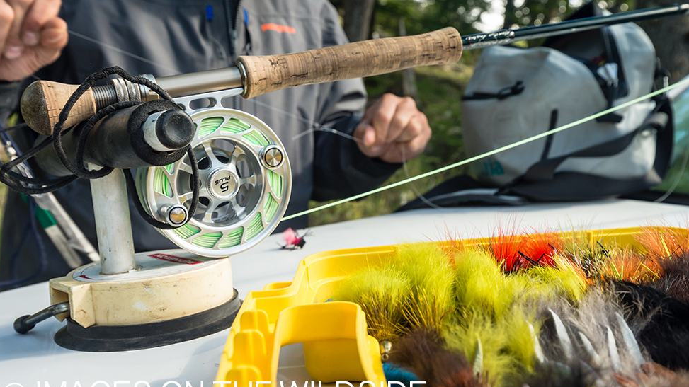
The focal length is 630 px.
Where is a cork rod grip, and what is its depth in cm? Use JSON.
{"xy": [348, 60], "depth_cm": 51.1}
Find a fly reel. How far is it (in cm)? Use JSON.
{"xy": [222, 185], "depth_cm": 43.9}
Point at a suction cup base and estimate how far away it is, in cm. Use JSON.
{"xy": [147, 331], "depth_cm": 40.9}
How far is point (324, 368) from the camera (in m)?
0.340
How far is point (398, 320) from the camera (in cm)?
36.1
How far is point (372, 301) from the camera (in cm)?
36.5
